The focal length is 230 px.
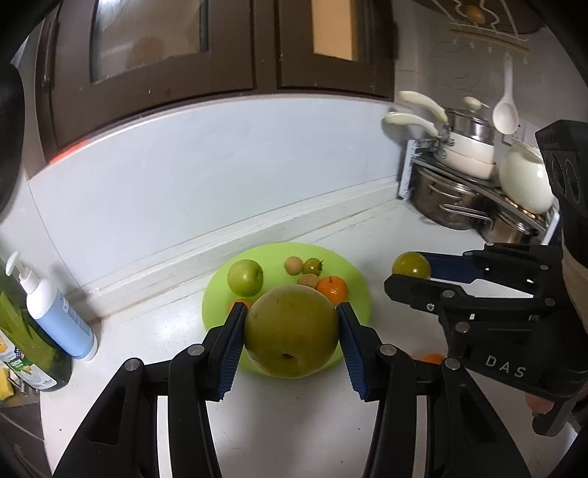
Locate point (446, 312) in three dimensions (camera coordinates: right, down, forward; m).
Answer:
(0.077, 0.031, 0.089)

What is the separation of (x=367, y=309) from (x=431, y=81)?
0.606 meters

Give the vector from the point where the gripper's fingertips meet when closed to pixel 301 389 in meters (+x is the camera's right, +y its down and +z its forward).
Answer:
(0.012, 0.115, 0.078)

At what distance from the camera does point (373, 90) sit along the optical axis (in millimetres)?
424

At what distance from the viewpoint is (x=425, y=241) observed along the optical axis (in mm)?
407

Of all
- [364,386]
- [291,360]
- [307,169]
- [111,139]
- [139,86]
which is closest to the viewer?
[364,386]

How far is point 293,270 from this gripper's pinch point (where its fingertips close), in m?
0.196

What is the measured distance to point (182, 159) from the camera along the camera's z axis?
0.255 metres

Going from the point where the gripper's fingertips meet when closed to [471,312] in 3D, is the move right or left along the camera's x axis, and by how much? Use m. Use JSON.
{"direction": "right", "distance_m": 0.083}

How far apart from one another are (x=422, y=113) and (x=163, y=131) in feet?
1.855

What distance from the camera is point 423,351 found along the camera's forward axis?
22.8cm

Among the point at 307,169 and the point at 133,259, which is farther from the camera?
the point at 307,169

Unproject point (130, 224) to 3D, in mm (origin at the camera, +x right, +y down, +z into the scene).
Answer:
(-222, -36, 254)

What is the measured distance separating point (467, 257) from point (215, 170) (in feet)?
1.004

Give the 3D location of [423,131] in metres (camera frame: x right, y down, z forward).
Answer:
(0.383, -0.343, 0.504)

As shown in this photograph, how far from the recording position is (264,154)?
318mm

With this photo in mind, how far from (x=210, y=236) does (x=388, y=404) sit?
1.097ft

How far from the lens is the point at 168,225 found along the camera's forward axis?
0.291m

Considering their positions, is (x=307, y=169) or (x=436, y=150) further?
(x=436, y=150)

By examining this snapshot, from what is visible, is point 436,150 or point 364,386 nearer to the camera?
point 364,386

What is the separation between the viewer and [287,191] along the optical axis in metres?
0.380

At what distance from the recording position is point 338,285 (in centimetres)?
27.8

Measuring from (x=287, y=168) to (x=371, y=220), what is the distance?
0.753 feet

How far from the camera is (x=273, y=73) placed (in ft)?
0.996

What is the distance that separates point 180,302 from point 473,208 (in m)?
0.624

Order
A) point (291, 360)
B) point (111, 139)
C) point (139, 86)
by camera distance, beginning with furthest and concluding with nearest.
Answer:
1. point (139, 86)
2. point (111, 139)
3. point (291, 360)

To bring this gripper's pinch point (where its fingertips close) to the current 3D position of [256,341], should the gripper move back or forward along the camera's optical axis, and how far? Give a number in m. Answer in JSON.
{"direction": "back", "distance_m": 0.036}
